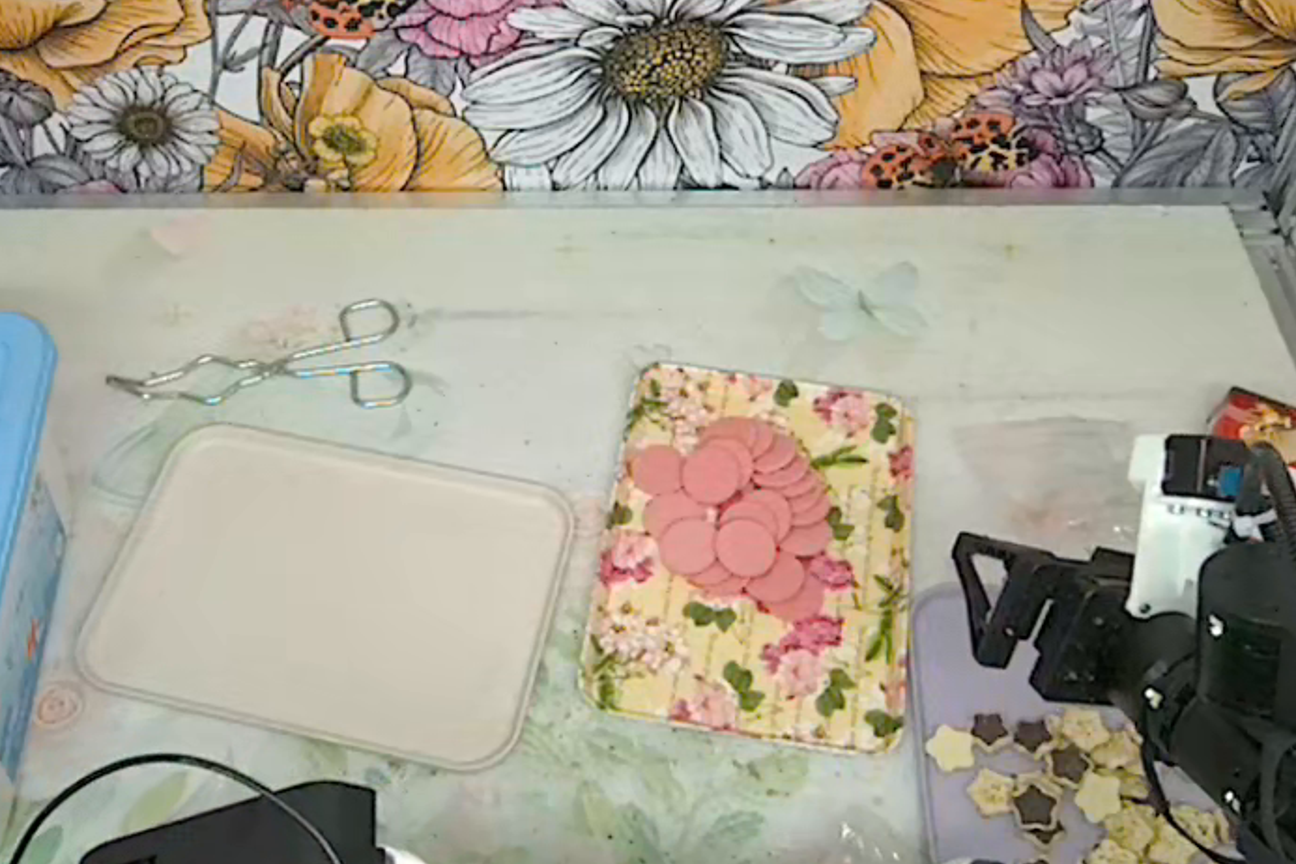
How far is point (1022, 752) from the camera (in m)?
0.910
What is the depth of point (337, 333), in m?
1.147
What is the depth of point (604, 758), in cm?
92.2
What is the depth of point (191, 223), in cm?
123.9
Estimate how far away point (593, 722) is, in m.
0.934
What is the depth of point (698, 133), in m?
1.236
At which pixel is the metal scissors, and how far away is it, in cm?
(363, 328), 115.6 cm
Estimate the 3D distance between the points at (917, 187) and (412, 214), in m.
0.458
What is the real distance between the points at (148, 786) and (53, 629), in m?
0.133
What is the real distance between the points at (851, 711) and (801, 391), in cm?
25.8
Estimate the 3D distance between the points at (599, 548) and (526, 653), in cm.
9.5
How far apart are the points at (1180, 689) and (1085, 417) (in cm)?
45.7
